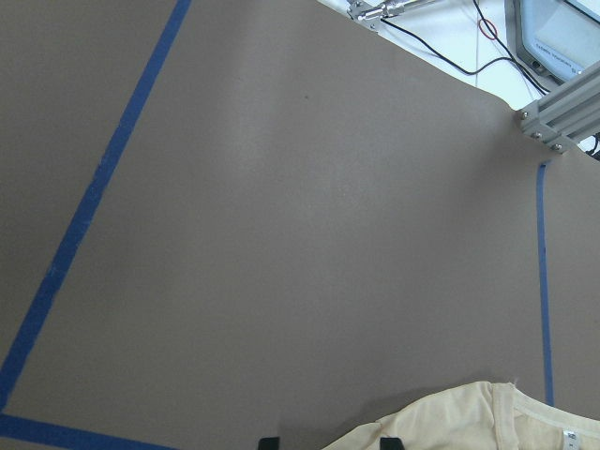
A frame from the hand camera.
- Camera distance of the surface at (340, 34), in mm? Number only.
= 416
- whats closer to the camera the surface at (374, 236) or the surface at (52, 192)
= surface at (52, 192)
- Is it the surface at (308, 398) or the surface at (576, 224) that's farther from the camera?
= surface at (576, 224)
